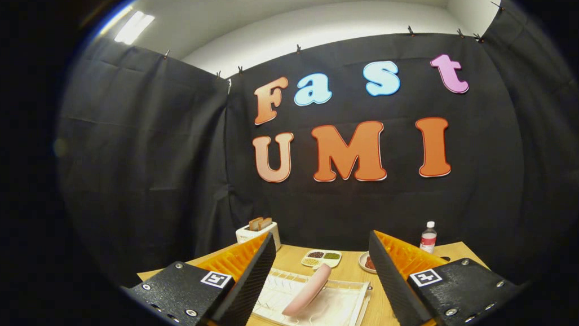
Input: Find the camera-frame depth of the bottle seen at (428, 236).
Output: 44.7 cm
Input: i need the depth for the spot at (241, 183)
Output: 115.8 cm
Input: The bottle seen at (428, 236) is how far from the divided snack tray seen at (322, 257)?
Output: 42.5 cm
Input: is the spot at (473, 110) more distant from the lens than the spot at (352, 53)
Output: no
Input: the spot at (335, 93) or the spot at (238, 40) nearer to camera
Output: the spot at (335, 93)
